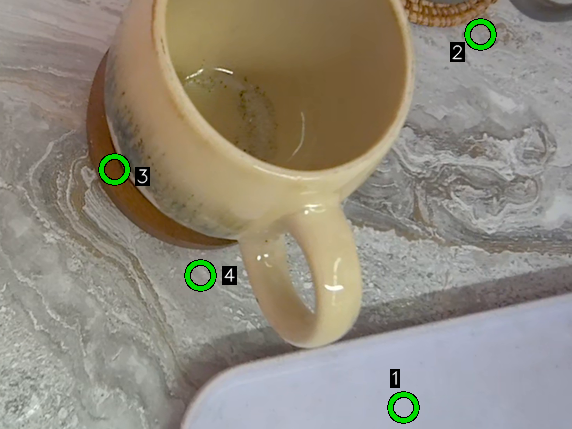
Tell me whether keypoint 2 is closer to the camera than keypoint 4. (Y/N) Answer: N
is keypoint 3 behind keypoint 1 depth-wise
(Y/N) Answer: N
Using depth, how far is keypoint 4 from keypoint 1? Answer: approx. 110 mm
